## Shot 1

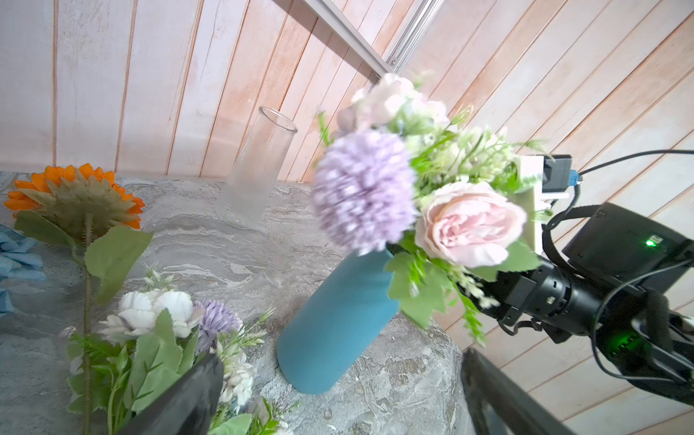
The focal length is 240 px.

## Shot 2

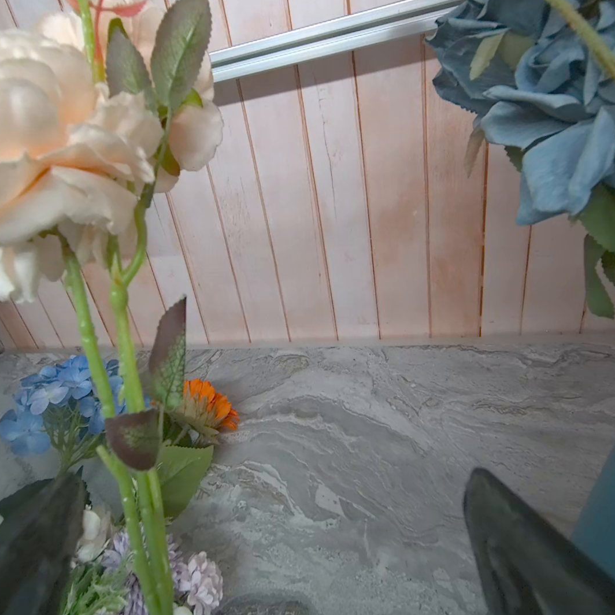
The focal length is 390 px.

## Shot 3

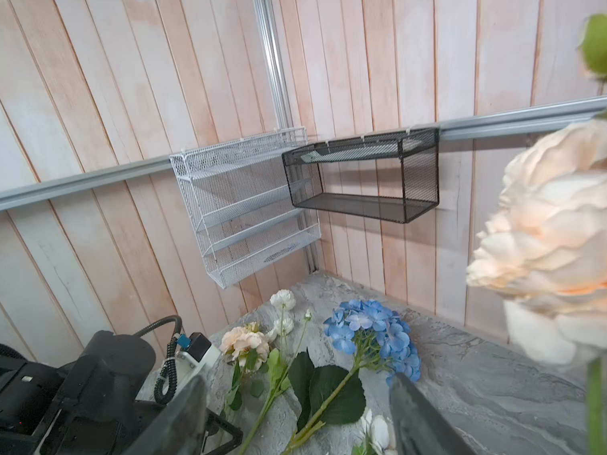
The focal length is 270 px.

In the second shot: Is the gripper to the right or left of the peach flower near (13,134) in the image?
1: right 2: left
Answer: 1
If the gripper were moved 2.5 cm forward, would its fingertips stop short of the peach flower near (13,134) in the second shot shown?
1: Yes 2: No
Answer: 1
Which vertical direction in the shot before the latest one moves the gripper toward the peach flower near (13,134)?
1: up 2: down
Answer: 1
